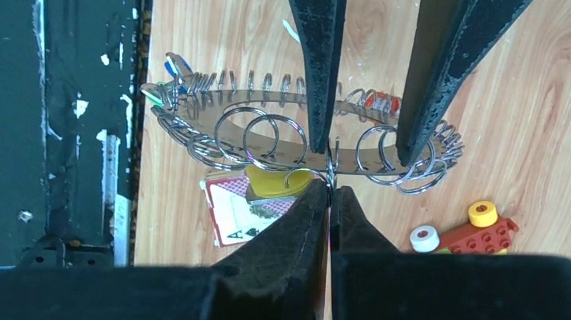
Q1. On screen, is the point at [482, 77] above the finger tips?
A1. yes

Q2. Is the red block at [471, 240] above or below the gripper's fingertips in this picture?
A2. below

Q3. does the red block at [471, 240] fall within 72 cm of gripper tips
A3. yes

